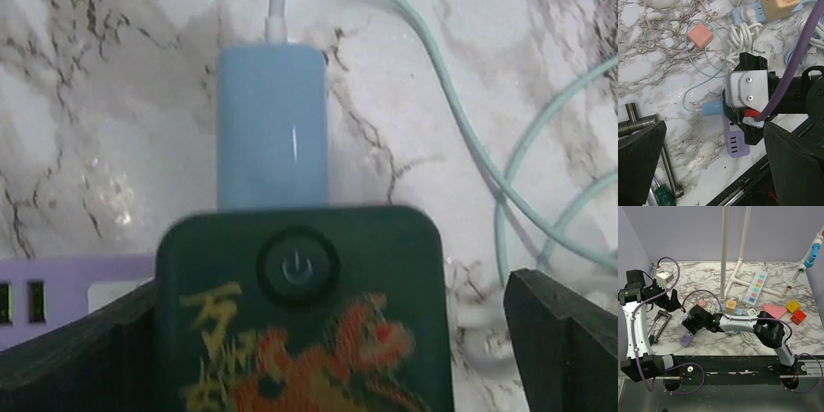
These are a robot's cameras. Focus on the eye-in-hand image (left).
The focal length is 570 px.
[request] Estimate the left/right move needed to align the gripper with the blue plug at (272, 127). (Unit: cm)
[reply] 1.8 centimetres left
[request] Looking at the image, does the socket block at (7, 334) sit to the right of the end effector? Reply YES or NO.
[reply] NO
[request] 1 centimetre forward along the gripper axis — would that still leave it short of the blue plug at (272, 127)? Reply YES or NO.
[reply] YES
